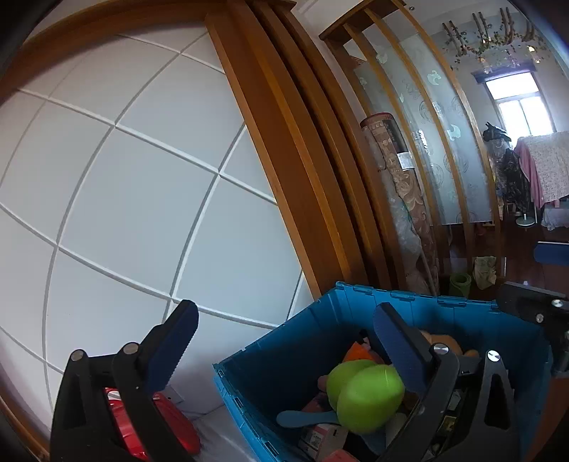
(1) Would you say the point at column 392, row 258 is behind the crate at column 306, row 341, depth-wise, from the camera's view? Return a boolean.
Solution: True
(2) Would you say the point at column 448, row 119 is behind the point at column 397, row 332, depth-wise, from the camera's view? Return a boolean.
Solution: True
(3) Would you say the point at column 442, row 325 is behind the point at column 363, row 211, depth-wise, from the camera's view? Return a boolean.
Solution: False
